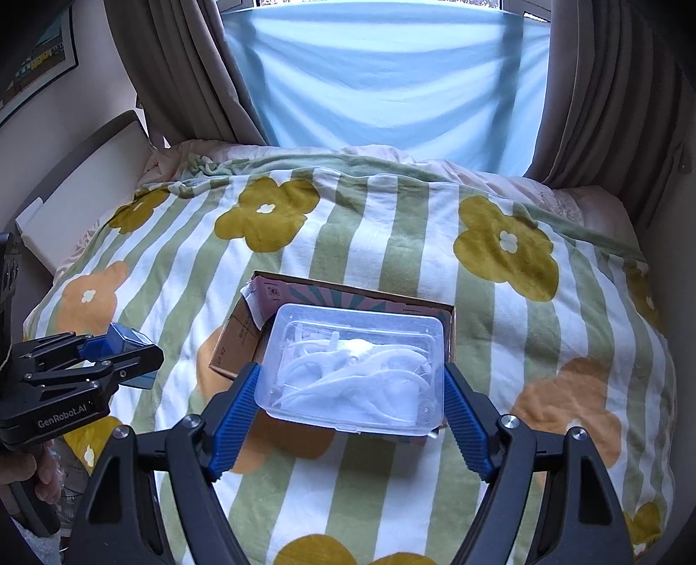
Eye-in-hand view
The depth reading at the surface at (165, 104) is 688 mm.
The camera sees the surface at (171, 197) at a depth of 717 mm.
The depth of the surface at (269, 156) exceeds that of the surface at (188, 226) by 113 mm.
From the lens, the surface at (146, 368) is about 139 mm away.
